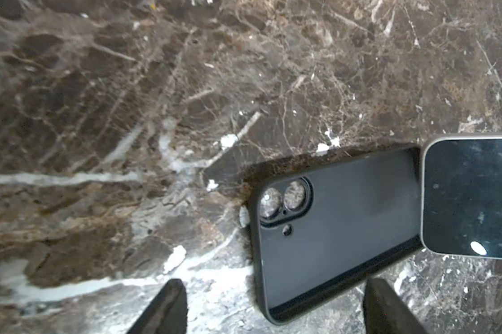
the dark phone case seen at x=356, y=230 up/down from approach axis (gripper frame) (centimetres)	6.1 down
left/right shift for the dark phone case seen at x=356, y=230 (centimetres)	5.5 to the right
